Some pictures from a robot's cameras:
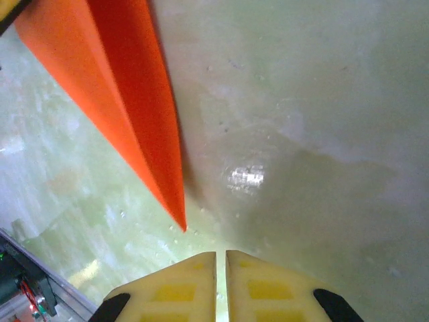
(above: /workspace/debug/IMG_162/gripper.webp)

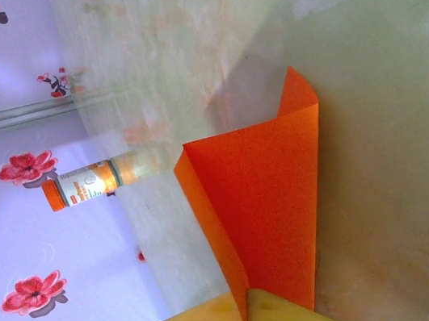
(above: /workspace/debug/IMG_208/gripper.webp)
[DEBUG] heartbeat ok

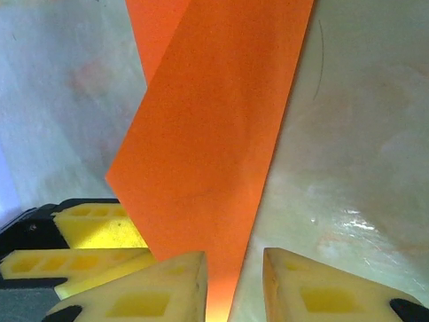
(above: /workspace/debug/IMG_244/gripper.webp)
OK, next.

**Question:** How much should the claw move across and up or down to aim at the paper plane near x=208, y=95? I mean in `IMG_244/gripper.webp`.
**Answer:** Left 0.8 cm / up 3.4 cm

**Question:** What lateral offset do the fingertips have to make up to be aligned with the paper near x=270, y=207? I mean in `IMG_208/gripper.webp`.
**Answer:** Right 0.8 cm

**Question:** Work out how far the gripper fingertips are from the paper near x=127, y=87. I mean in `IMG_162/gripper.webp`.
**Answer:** 7.3 cm

